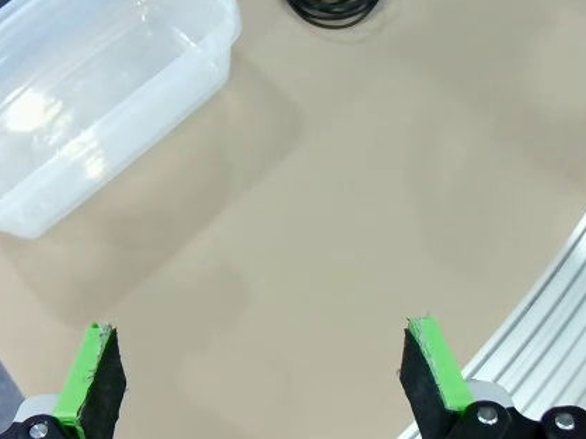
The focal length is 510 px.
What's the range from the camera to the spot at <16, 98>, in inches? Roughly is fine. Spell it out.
twenty-one inches

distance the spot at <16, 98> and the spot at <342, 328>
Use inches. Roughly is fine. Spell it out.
eighteen inches

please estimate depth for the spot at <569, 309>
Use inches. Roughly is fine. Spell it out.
twenty-five inches

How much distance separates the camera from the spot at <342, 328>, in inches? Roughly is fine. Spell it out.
nineteen inches

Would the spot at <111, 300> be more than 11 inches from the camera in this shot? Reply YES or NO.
YES

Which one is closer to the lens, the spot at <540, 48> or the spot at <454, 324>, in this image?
the spot at <454, 324>

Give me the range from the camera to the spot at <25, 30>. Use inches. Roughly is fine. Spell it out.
nineteen inches

